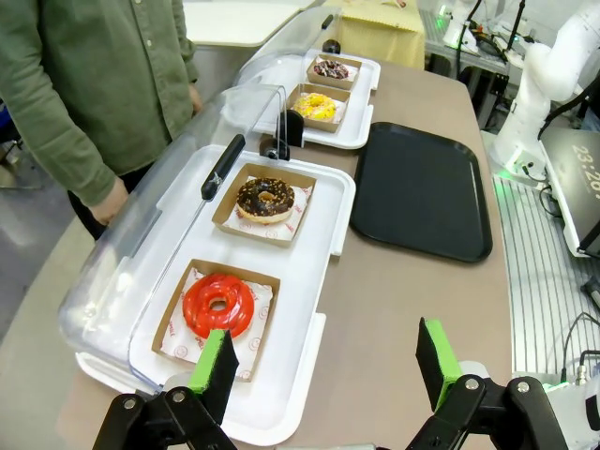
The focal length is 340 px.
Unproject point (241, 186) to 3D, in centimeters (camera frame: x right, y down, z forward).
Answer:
(-9.8, -7.4, 56.1)

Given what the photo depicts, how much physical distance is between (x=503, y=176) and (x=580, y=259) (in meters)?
0.342

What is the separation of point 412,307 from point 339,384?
158 millimetres

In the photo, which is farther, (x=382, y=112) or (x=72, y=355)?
(x=72, y=355)

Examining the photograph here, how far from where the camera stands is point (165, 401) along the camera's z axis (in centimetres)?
9.3

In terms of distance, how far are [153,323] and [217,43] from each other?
3.362 feet

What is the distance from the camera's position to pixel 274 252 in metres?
0.504

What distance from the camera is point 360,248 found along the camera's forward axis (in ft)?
1.722

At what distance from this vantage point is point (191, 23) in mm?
1204

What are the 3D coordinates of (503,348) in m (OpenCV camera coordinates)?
(0.308, 0.179, 0.428)

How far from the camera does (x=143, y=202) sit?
1.086ft

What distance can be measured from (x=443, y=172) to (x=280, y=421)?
1.858ft

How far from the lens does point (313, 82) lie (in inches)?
32.99

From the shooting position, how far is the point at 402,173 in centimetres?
64.6

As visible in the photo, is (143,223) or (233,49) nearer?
(143,223)

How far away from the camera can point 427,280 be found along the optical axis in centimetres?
49.6

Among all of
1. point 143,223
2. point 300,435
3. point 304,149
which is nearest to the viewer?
point 143,223

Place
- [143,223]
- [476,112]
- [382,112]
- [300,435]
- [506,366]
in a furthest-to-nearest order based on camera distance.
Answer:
[476,112] → [382,112] → [506,366] → [300,435] → [143,223]

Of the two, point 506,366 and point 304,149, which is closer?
point 506,366

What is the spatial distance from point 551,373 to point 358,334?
19.03 inches

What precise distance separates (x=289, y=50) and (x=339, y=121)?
7.67 inches

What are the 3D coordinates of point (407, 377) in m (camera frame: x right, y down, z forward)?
(0.141, 0.193, 0.403)

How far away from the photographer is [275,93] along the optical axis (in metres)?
0.465
